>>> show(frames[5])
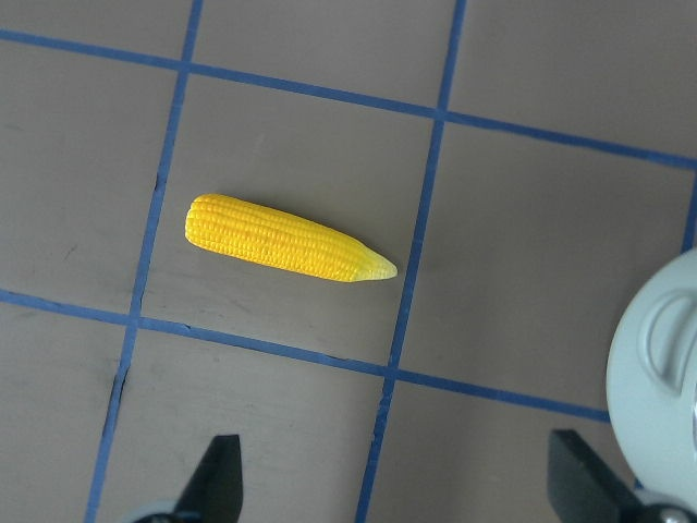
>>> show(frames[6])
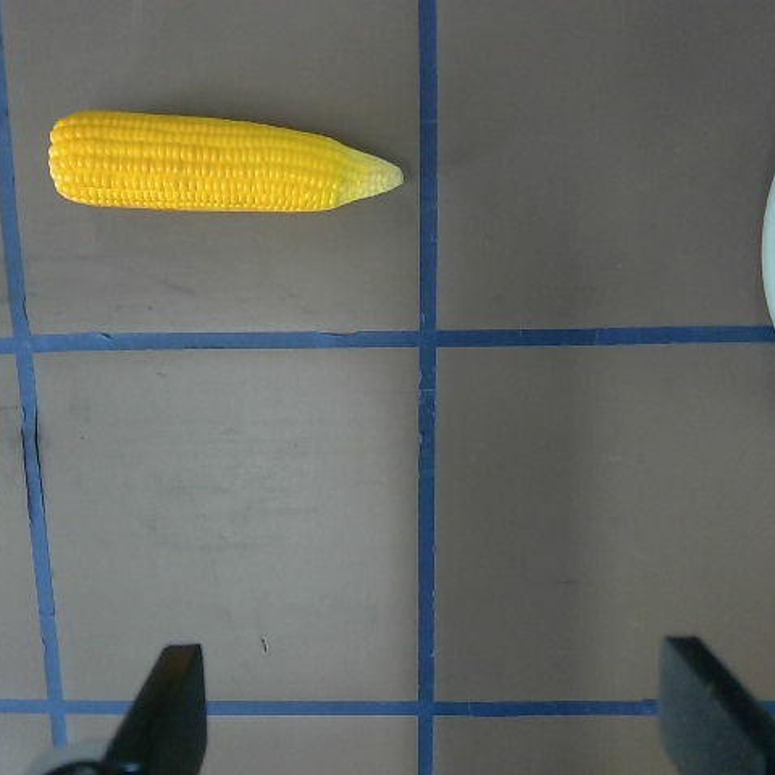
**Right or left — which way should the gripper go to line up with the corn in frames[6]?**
left

